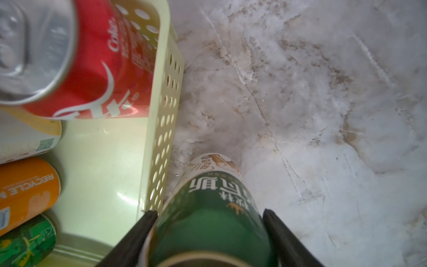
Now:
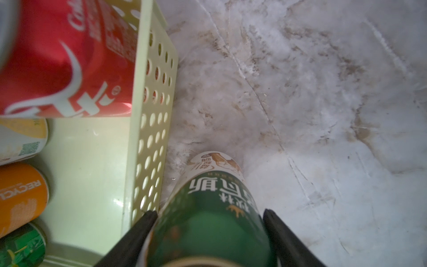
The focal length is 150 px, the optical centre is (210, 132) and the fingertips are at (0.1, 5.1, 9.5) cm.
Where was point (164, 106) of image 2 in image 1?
[172, 108]
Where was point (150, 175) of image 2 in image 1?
[159, 170]
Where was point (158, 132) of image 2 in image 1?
[166, 132]
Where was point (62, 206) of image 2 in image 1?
[72, 199]
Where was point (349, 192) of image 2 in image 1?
[336, 189]
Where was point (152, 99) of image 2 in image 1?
[164, 102]
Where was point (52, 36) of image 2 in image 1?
[96, 57]
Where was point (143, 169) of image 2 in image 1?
[154, 164]
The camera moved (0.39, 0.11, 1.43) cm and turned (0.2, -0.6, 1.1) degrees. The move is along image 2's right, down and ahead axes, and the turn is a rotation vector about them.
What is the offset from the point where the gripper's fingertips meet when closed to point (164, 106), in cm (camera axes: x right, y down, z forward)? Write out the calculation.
In image 1: (172, 108)
Lens distortion: small
Corrected for the turn = (172, 108) rotated by (-0.2, 0.6, -1.1) degrees = (173, 109)
Shift in x = 173 - 164 = 9 px, too small to triangulate
Estimated depth ≈ 12.7 cm
Right of the camera = (x - centre x) · depth / focal length = (164 - 210) · 12.7 / 150 = -3.9 cm
Down from the camera = (y - centre y) · depth / focal length = (106 - 132) · 12.7 / 150 = -2.2 cm
From the fingertips = (right, down, depth) - fingertips = (-3.9, -2.2, 12.7) - (0.1, 5.1, 9.5) = (-4.0, -7.3, 3.2) cm
Would closing now pinch that exact spot? no
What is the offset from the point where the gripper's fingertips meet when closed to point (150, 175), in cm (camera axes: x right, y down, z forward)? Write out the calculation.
In image 1: (159, 170)
Lens distortion: small
Corrected for the turn = (159, 170) rotated by (-0.2, 0.6, -1.1) degrees = (161, 171)
Shift in x = 161 - 150 = 11 px
Pixels from centre = 161 - 210 = -49 px
Depth = (focal length · move right - pixels from centre · move ahead) / shift = (150 · 0.39 - (-49) · 1.43) / 11 = (58.5 - (-70.07)) / 11 = 128.57 / 11 = 11.7 cm
Right of the camera ≈ -4.6 cm
Down from the camera ≈ 3.1 cm
From the fingertips = (right, down, depth) - fingertips = (-4.6, 3.1, 11.7) - (0.1, 5.1, 9.5) = (-4.7, -2.0, 2.2) cm
Would closing now pinch that exact spot? no
